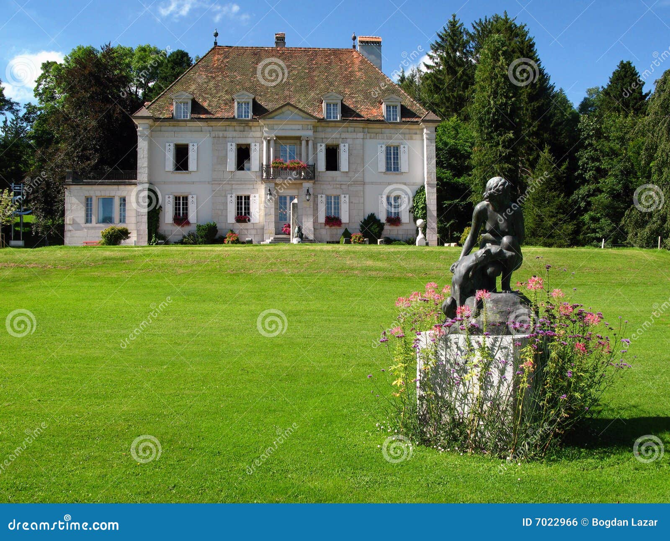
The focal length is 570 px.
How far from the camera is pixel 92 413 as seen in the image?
7.55m

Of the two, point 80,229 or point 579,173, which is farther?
point 579,173

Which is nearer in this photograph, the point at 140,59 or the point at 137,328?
the point at 137,328

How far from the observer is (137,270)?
71.1ft

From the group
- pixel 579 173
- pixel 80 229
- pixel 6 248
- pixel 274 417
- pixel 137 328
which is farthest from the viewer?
pixel 579 173

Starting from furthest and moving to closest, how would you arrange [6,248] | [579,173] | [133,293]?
1. [579,173]
2. [6,248]
3. [133,293]

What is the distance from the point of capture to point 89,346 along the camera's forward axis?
11547 millimetres

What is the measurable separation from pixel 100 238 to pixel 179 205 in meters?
5.04

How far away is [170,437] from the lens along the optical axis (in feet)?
22.1

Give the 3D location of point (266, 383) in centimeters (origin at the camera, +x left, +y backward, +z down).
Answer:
(110, -920, 181)

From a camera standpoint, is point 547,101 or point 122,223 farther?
point 547,101

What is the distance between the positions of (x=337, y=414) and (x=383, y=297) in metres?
10.5

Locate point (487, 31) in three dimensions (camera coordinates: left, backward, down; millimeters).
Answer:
(-13621, -51344, -21434)

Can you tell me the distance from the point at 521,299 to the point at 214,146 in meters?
30.9

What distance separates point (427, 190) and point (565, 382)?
29948mm

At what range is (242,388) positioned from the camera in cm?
887

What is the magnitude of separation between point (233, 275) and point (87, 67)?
2581 cm

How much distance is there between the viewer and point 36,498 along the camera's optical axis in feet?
17.3

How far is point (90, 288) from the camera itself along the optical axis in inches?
753

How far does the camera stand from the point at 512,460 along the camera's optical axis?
620 centimetres

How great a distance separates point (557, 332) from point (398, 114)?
31.3 meters

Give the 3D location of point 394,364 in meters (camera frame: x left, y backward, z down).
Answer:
(-0.87, -8.33, 1.36)

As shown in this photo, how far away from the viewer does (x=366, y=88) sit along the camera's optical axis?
37406 millimetres
